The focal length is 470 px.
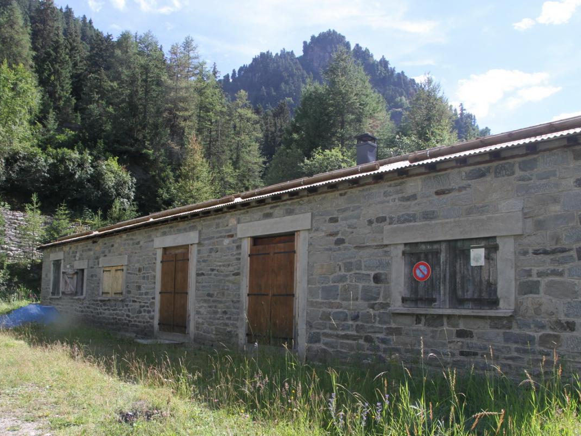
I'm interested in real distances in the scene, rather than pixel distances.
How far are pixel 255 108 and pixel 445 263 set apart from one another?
64441 mm

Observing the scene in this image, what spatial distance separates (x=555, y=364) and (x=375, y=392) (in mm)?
1880

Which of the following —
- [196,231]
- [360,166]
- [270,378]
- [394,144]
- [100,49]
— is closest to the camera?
[270,378]

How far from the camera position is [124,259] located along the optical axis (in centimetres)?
1229

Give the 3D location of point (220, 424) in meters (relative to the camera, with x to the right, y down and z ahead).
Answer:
(-0.64, 1.89, 4.33)

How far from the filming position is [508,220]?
5292 mm

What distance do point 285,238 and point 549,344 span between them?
14.4 feet

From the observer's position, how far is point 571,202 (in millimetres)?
4892

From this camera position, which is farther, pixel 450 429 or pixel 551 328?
pixel 551 328

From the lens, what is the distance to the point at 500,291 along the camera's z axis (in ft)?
17.3

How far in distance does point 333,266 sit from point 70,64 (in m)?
44.2

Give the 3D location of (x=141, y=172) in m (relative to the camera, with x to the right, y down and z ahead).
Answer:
(-10.88, -3.35, 34.72)

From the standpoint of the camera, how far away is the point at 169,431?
162 inches

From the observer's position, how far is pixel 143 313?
1142 centimetres

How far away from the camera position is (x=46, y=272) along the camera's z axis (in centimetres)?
1680

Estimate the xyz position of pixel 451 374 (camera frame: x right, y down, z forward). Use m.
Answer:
(1.81, 1.75, 5.25)

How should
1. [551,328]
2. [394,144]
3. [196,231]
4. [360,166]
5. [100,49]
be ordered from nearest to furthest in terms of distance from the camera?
[551,328] → [360,166] → [196,231] → [394,144] → [100,49]

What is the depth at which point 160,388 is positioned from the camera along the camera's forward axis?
217 inches

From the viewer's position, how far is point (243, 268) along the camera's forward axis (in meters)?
8.66

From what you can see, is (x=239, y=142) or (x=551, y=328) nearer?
(x=551, y=328)

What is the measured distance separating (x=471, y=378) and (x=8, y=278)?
20.0 meters

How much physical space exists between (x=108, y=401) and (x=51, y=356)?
3.25 meters

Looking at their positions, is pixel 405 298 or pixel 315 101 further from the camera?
pixel 315 101
